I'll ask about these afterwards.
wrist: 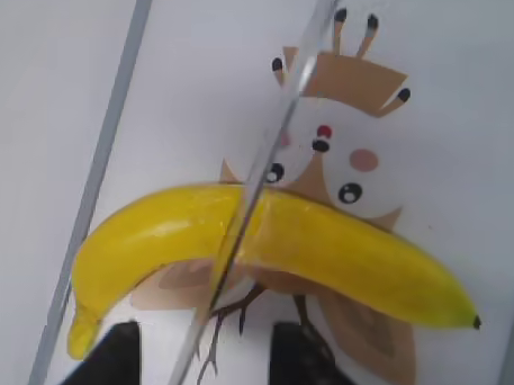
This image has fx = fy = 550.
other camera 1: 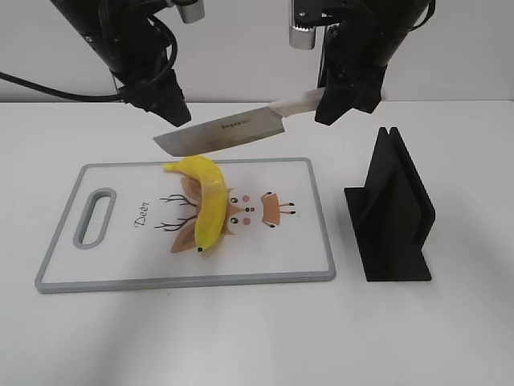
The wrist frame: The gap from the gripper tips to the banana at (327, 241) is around 132 mm.
